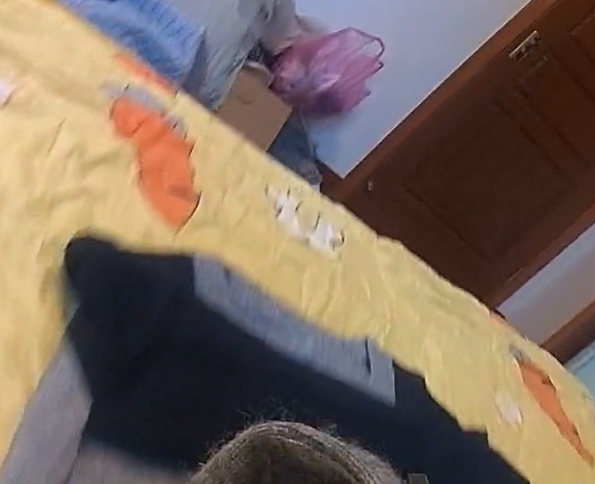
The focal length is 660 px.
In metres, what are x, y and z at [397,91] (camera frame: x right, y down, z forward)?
(0.362, -0.568, 2.440)

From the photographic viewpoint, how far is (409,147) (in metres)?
2.486

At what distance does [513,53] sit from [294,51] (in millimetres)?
841

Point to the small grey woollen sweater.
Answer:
[297,461]

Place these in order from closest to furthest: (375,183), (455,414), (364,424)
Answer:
(364,424), (455,414), (375,183)

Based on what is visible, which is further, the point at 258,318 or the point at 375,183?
the point at 375,183

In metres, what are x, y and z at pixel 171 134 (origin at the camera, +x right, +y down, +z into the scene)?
(-0.113, -0.097, 0.587)

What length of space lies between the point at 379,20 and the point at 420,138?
47.8cm

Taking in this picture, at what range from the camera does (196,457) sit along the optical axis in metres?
0.322

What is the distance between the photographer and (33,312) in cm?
32.6

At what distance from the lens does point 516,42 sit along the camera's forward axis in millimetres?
2295

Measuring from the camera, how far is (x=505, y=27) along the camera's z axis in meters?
2.306

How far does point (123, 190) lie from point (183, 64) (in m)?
0.402

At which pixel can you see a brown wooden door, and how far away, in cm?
(590, 97), 239.8 cm

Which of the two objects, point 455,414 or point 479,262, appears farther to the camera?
point 479,262

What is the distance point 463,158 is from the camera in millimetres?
2520

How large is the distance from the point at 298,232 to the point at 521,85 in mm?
2018

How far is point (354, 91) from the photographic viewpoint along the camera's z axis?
2168 mm

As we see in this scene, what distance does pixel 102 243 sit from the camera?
359 millimetres
